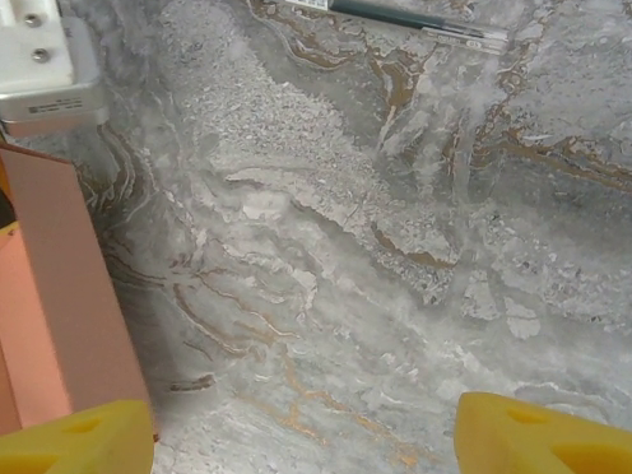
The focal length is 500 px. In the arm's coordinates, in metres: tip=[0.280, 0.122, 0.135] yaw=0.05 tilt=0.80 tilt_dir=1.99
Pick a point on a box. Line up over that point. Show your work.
Box: at (8, 335)
Spot straight below the gripper: (406, 397)
Error right in the image ≈ -0.207 m
Error up in the image ≈ 0.031 m
Image right, in the arm's axes = (cos(yaw), sin(yaw)) = (cos(0.05), sin(0.05)) = (0.999, 0.050)
Image up, in the arm's axes = (-sin(yaw), cos(yaw)) = (-0.050, 0.999)
Move = error right × image right + error up × image up = -0.207 × (0.999, 0.050) + 0.031 × (-0.050, 0.999) = (-0.208, 0.021) m
New position = tip + move = (0.280, 0.122) + (-0.208, 0.021) = (0.072, 0.143) m
Distance to move = √((-0.208)² + 0.021²) = 0.209 m
Lined up before the move (within 0.02 m)? 0.209 ≥ 0.02, so no
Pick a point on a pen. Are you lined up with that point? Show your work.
Pen: at (489, 40)
Spot straight below the gripper: (406, 397)
Error right in the image ≈ 0.051 m
Error up in the image ≈ 0.153 m
Image right, in the arm's axes = (cos(yaw), sin(yaw)) = (cos(0.05), sin(0.05)) = (0.999, 0.050)
Image up, in the arm's axes = (-sin(yaw), cos(yaw)) = (-0.050, 0.999)
Move = error right × image right + error up × image up = 0.051 × (0.999, 0.050) + 0.153 × (-0.050, 0.999) = (0.043, 0.155) m
New position = tip + move = (0.280, 0.122) + (0.043, 0.155) = (0.323, 0.277) m
Distance to move = √(0.043² + 0.155²) = 0.161 m
Lined up (within 0.02 m)? 0.161 ≥ 0.02, so no
